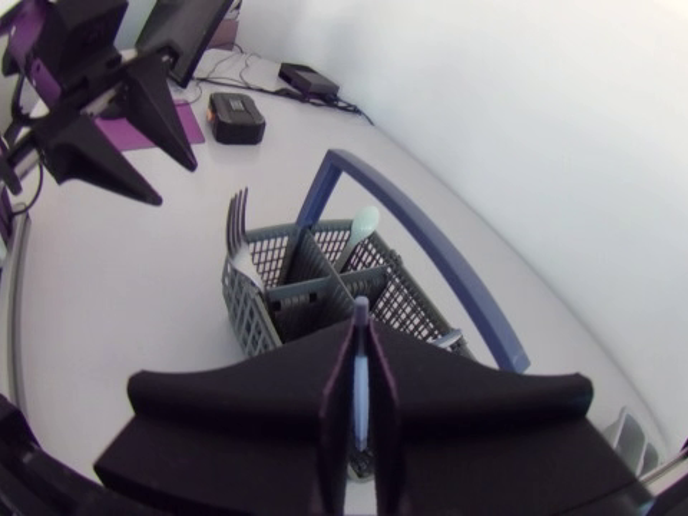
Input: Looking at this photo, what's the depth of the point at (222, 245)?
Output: 0.416 m
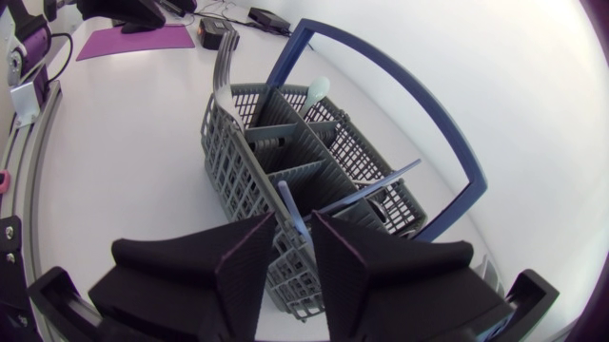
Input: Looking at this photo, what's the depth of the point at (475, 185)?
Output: 0.093 m
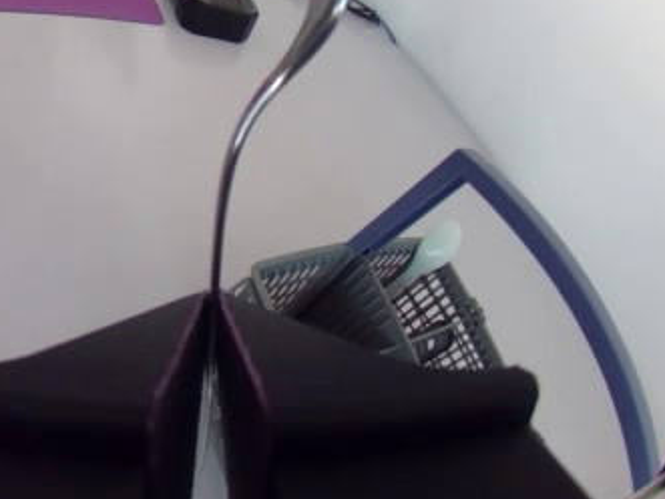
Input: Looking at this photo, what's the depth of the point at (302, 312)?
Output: 0.291 m
